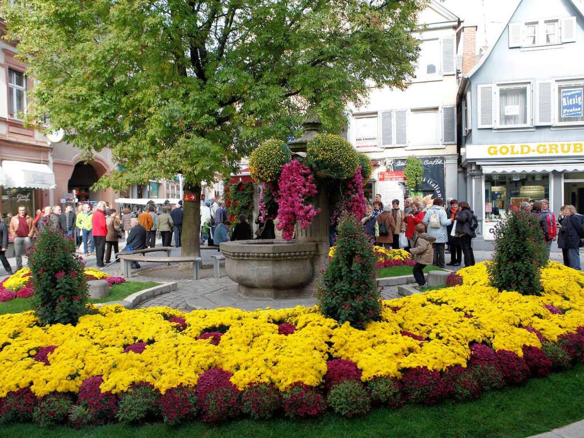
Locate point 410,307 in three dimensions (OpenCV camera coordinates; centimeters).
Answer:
(149, 111, 600)

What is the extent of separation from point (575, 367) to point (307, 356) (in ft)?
9.69

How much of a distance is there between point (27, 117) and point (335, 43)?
7.66 meters

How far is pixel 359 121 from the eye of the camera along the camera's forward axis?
24297 millimetres

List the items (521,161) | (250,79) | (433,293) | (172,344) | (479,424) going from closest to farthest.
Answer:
(479,424), (172,344), (433,293), (250,79), (521,161)

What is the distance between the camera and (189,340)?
4.95m

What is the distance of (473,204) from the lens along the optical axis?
20.1 meters

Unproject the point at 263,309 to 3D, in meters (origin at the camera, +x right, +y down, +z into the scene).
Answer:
(-0.41, 1.31, 6.86)

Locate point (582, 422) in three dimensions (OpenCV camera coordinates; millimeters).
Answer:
(2398, 1682, 3936)

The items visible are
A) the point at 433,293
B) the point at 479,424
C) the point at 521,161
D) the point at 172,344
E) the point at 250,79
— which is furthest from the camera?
the point at 521,161

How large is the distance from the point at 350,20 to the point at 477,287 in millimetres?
7357

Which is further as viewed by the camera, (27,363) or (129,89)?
(129,89)

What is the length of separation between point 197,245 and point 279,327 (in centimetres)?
813

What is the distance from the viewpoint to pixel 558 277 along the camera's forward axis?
7.80 m

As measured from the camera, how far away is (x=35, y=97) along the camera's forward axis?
37.6 ft

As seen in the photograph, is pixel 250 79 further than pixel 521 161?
No

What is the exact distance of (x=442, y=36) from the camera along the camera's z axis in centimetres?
2280

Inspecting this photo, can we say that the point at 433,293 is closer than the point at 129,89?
Yes

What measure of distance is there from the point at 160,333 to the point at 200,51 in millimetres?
8730

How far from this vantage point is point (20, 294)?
901cm

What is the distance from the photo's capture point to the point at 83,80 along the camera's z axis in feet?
34.9

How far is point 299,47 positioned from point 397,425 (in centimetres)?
899

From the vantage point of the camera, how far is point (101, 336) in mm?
5168
